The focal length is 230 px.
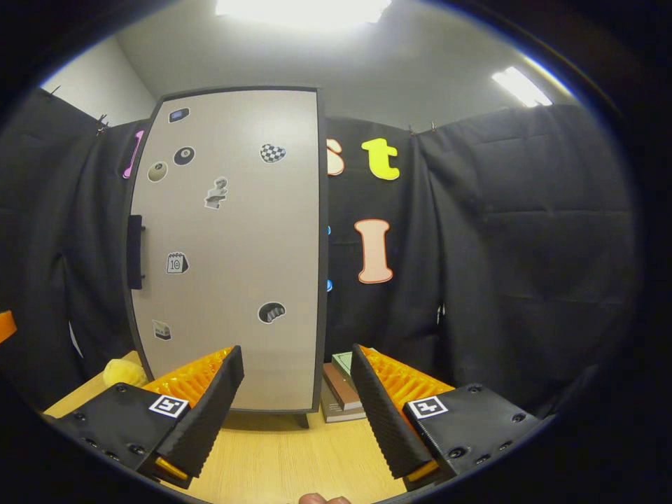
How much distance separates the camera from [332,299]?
1.081 meters

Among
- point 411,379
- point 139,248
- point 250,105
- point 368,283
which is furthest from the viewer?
point 368,283

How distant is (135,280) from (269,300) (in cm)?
24.4

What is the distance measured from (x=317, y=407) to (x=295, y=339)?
0.763 feet

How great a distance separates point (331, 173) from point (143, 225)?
3.166 feet

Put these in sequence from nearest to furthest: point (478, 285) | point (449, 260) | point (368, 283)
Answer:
point (478, 285) < point (449, 260) < point (368, 283)

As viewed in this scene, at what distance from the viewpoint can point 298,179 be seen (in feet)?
1.201

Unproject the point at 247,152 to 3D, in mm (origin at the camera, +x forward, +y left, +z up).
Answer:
(341, 150, 204)

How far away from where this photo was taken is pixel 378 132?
123.1cm

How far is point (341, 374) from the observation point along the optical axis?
0.673 metres

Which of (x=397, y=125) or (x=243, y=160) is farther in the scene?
(x=397, y=125)

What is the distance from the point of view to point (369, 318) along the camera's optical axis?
113.9cm

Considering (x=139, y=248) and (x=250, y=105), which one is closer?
(x=139, y=248)

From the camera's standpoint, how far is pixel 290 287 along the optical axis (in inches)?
14.42

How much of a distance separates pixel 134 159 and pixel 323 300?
50.5 cm

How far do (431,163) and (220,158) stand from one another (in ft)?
3.349

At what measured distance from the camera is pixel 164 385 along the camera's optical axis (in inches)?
2.52

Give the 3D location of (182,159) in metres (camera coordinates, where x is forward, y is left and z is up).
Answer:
(0.309, 0.274, 0.200)

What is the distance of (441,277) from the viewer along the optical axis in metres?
0.927

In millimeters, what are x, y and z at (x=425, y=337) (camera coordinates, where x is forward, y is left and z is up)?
(930, -439, -442)

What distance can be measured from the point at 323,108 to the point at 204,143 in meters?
0.253

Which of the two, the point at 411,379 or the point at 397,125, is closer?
the point at 411,379

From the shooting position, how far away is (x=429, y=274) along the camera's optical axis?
38.42 inches
